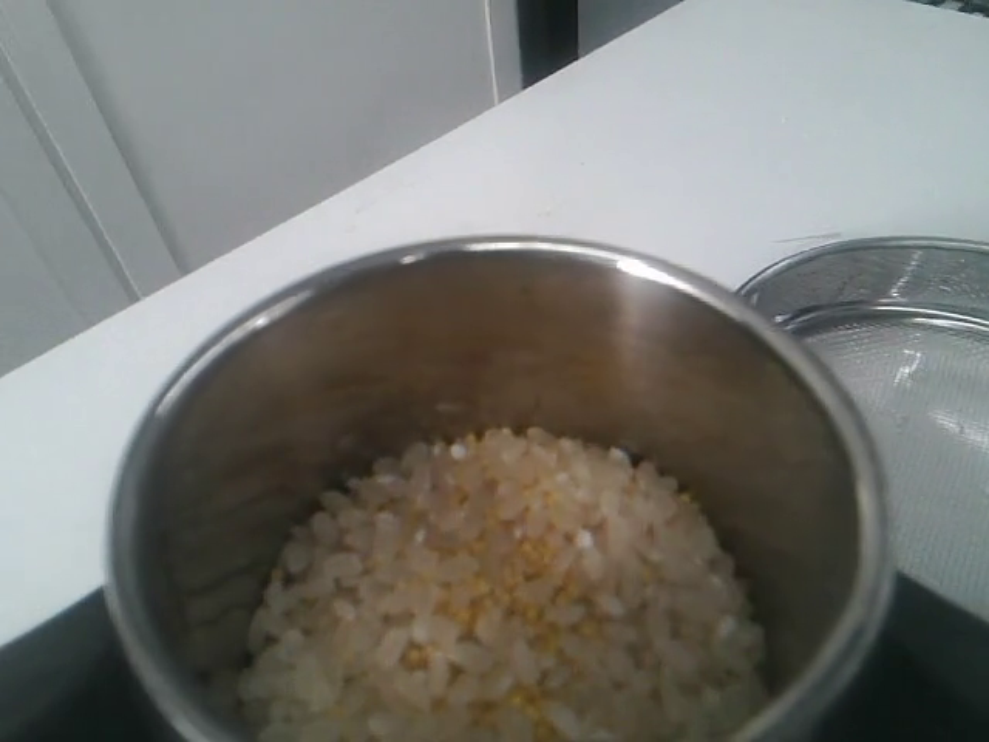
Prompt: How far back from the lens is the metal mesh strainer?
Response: 0.363 meters.

